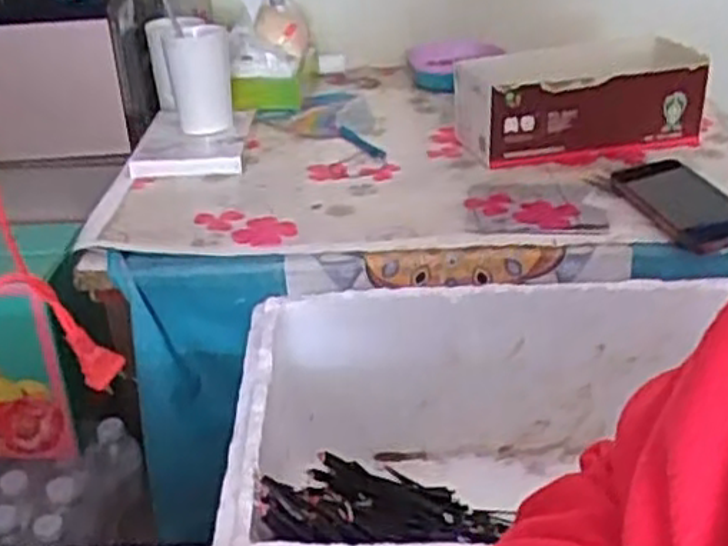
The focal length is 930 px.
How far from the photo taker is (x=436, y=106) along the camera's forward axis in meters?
1.183

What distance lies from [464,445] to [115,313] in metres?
0.366

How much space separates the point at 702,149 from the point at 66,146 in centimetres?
72.7

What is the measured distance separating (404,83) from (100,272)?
0.573m

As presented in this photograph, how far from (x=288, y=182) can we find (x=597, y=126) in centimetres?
34.4

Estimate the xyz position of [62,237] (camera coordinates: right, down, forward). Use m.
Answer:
(-0.346, -0.040, 1.056)

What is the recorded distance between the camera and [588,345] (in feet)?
2.887

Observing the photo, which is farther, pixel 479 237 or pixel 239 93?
pixel 239 93

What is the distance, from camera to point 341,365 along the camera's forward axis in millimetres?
884

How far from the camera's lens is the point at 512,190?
3.164ft

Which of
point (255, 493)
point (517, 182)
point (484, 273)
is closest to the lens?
point (255, 493)

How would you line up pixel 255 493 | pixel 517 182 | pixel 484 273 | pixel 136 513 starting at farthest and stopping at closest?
pixel 136 513
pixel 517 182
pixel 484 273
pixel 255 493

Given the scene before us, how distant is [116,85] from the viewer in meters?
1.043

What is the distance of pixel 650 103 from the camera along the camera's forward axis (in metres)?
1.029

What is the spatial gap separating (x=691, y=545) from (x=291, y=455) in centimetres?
67.2

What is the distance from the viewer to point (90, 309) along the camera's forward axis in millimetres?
878

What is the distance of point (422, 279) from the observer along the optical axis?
2.846 feet

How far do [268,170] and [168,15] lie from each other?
0.949ft

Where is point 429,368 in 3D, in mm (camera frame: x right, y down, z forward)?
(63, 91, 888)

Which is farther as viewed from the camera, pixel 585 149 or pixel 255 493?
pixel 585 149

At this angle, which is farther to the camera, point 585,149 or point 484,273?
point 585,149

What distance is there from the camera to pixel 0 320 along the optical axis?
0.995 metres

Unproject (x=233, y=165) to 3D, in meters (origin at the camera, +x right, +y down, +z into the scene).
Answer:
(-0.146, -0.121, 1.038)
